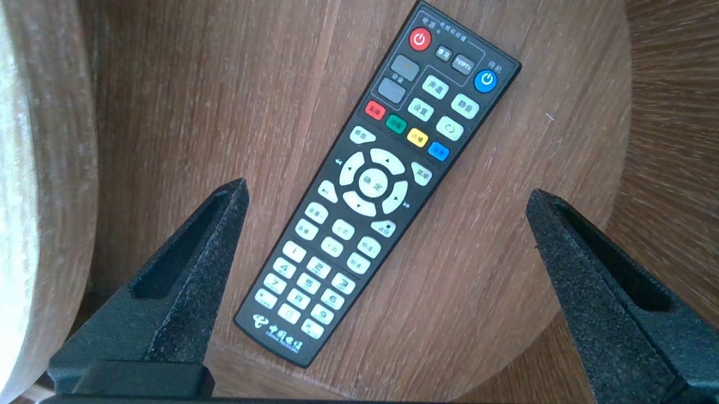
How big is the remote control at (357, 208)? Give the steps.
True size ~ 18.0 cm
Edge pixels: (267, 349), (471, 31)
Size in the image = sqrt((471 - 267)**2 + (349 - 31)**2) = 378 px
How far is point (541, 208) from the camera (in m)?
0.113
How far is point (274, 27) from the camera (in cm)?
16.9
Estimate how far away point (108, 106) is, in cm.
20.0
